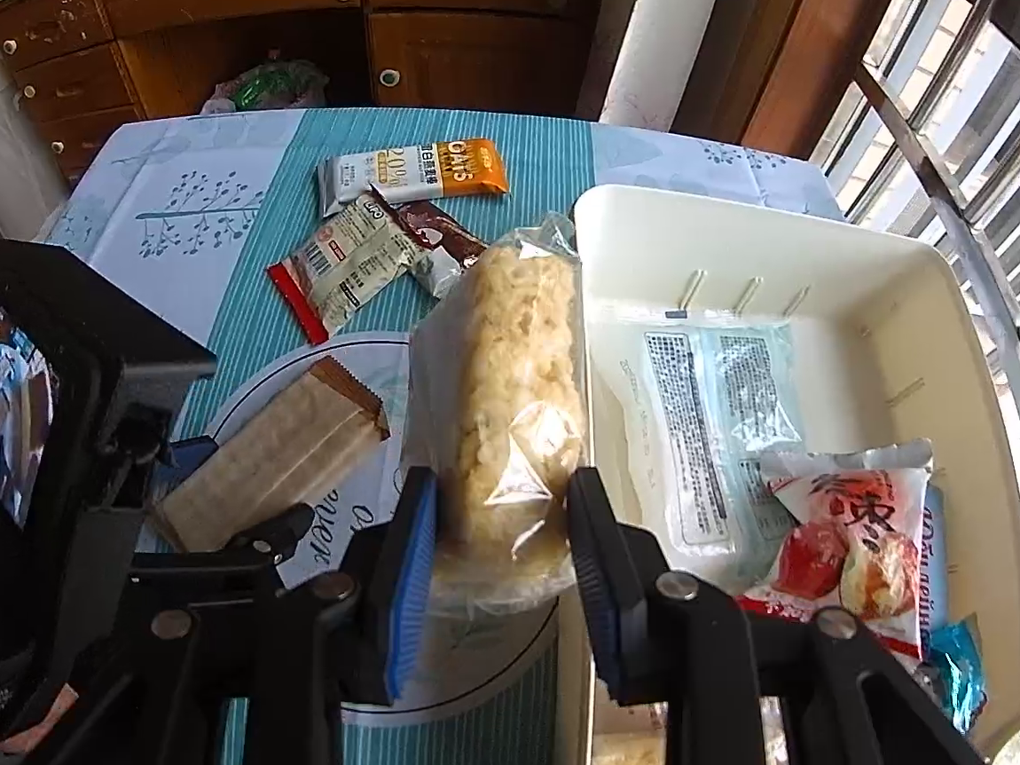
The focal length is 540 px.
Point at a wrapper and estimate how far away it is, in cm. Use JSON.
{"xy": [498, 416], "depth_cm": 11.8}
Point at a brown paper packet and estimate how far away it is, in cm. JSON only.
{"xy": [325, 420], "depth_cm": 24.6}
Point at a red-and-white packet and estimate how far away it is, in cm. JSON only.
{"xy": [852, 552], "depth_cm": 16.9}
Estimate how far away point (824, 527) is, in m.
0.18
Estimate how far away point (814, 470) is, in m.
0.22
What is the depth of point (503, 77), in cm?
82.4
